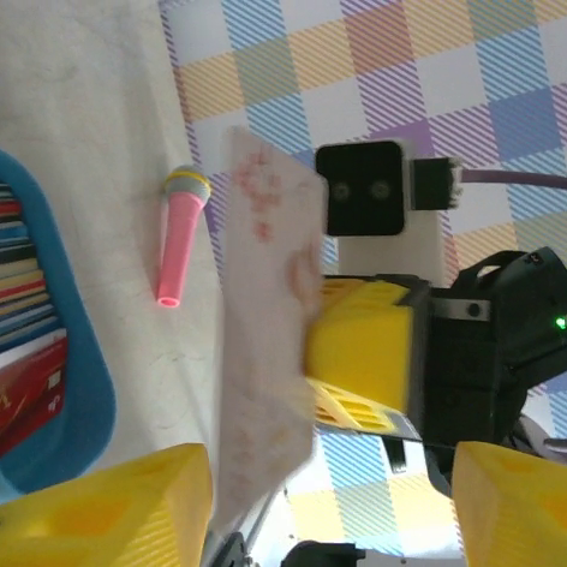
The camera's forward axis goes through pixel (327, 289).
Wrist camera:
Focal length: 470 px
(1) Using camera axes x right, y up, z backward, what displacement in mm would take the gripper's fingertips to the white card?
Solution: (-14, 49, -22)
